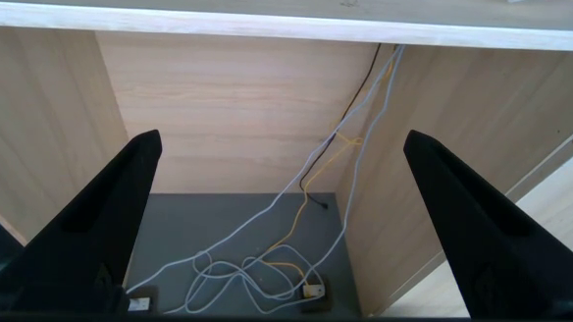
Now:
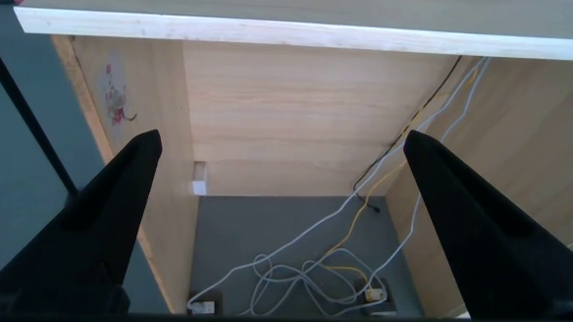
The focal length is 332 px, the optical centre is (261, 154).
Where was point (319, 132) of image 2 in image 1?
[253, 127]
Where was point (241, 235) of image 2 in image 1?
[184, 231]
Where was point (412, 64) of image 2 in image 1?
[332, 57]
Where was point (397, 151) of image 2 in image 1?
[333, 146]
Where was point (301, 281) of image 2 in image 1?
[239, 277]
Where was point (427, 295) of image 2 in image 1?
[363, 292]
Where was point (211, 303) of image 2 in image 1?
[146, 299]
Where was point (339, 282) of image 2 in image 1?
[279, 278]
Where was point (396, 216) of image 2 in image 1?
[342, 212]
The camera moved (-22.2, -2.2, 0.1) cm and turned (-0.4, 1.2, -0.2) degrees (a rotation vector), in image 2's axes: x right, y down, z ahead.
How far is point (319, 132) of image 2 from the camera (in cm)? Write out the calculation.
In image 1: (253, 127)
Lens distortion: small
Corrected for the turn = (253, 127) rotated by (0.4, -1.2, 0.2) degrees = (246, 125)
Disparity in x = 246 - 319 = -73 px
Pixels from centre = 246 - 261 = -15 px
Depth = (focal length × move right - pixels from centre × move ahead) / disparity = (332 × (-22.2) - (-15) × 0.1) / (-73) = (-7370.4 - (-1.5)) / (-73) = -7368.9 / (-73) = 100.9 cm
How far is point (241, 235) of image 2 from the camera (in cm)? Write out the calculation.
In image 1: (184, 231)
Lens distortion: small
Corrected for the turn = (184, 231) rotated by (0.4, -1.2, 0.2) degrees = (176, 229)
Disparity in x = 176 - 241 = -65 px
Pixels from centre = 176 - 261 = -85 px
Depth = (focal length × move right - pixels from centre × move ahead) / disparity = (332 × (-22.2) - (-85) × 0.1) / (-65) = (-7370.4 - (-8.5)) / (-65) = -7361.9 / (-65) = 113.3 cm
